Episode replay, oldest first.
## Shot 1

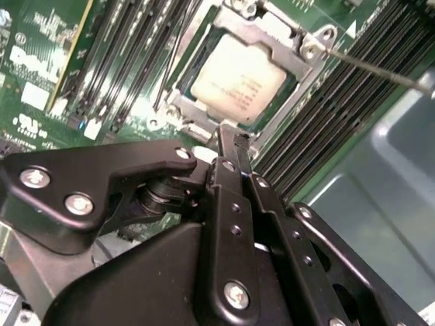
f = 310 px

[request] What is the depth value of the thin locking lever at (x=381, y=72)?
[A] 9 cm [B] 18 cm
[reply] B
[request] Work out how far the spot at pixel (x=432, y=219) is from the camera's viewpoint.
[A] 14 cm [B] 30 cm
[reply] A
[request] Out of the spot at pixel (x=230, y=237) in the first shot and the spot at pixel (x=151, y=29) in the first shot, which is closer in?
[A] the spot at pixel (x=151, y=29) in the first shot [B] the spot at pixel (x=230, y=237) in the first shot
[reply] B
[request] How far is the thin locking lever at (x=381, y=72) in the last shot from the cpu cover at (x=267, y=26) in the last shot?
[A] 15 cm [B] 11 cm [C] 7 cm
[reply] C
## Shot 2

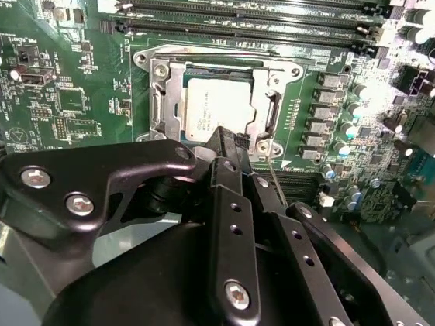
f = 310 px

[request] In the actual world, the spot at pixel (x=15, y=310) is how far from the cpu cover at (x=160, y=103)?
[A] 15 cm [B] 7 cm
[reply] A
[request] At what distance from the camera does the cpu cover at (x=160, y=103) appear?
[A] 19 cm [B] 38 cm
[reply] A
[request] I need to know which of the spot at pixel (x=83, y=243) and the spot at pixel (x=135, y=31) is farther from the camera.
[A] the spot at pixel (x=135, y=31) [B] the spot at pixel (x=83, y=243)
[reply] A
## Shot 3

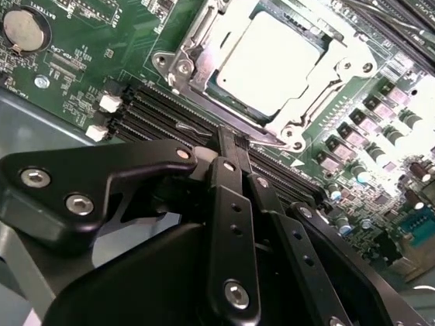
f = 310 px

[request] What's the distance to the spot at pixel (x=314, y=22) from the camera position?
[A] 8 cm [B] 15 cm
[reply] B
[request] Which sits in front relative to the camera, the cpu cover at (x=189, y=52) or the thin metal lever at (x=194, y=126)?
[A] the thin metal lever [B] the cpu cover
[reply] B
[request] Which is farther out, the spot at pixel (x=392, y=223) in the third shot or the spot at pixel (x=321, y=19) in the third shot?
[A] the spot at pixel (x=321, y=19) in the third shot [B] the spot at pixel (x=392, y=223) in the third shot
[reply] B
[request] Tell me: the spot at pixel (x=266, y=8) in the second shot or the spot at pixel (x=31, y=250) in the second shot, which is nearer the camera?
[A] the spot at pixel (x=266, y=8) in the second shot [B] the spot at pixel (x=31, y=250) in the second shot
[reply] B
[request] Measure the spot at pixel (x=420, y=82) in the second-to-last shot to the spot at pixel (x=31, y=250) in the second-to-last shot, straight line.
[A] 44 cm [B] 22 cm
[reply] B
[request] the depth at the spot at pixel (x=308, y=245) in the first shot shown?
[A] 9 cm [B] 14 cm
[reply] A
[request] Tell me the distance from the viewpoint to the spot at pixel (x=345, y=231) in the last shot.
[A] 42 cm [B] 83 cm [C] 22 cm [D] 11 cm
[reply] C
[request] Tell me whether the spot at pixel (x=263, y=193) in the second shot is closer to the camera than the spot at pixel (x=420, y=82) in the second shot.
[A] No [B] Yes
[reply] B
